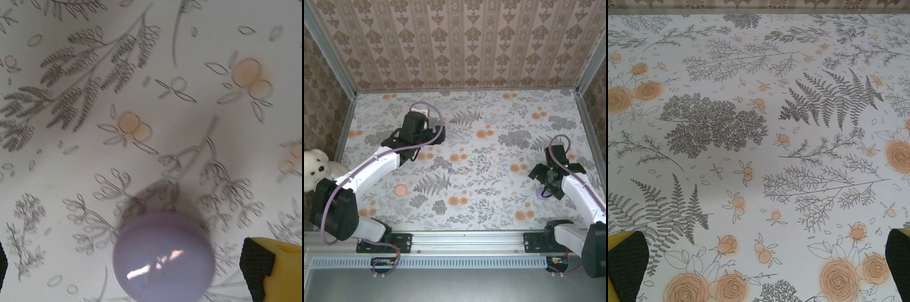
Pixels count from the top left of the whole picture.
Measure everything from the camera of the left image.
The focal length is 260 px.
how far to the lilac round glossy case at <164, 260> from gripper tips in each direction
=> It needs 1.9 centimeters to the right, 2.3 centimeters down and 1.7 centimeters forward.
